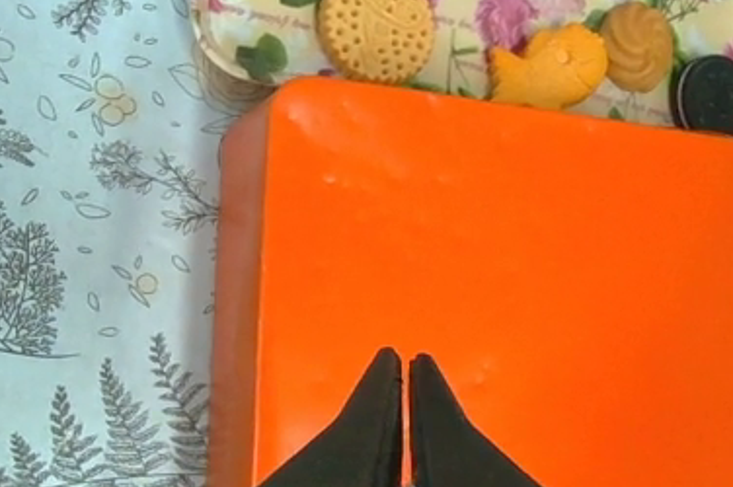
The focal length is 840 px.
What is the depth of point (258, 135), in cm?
26.8
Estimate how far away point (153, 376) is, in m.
0.305
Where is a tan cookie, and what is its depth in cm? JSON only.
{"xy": [373, 22], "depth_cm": 33.2}
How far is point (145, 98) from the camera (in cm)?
30.7
